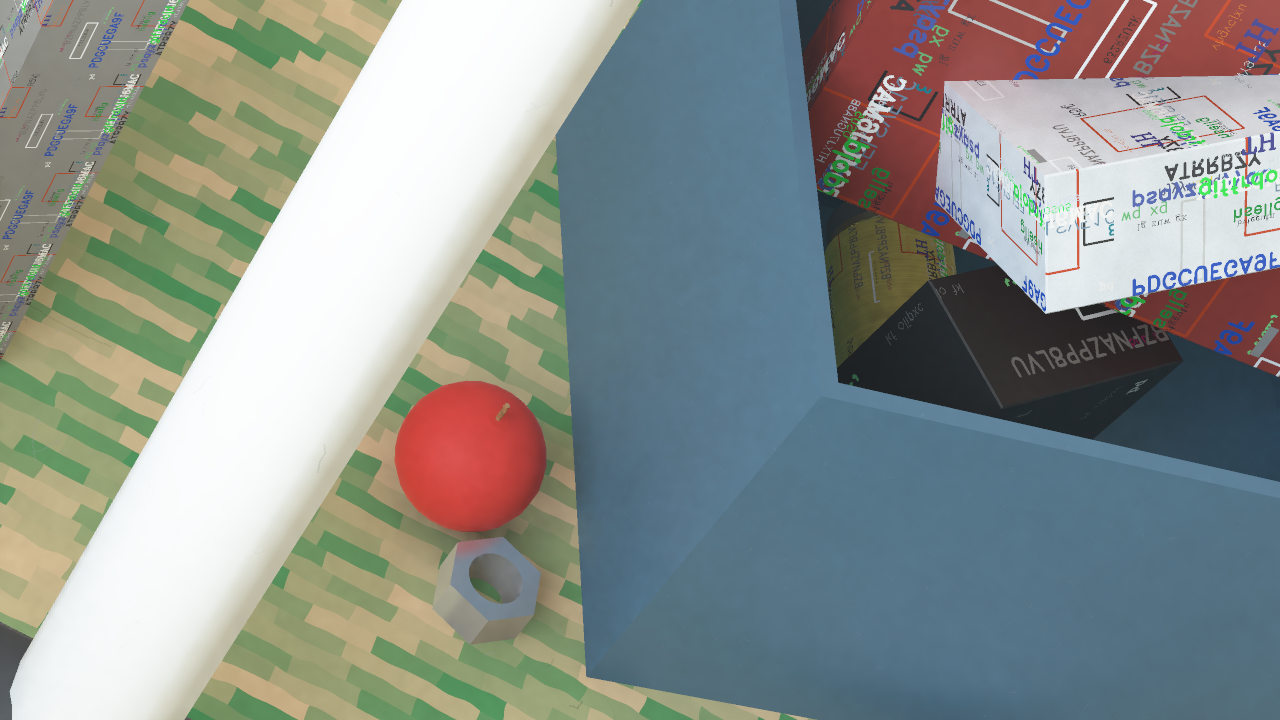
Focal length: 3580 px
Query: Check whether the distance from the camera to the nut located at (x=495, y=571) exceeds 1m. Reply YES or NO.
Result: YES.
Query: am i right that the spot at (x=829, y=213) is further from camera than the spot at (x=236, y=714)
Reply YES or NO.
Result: YES.
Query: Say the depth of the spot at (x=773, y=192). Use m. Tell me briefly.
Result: 1.44m, roughly.
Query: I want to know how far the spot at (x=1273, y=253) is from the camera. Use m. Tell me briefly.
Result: Roughly 1.45m from the viewpoint.
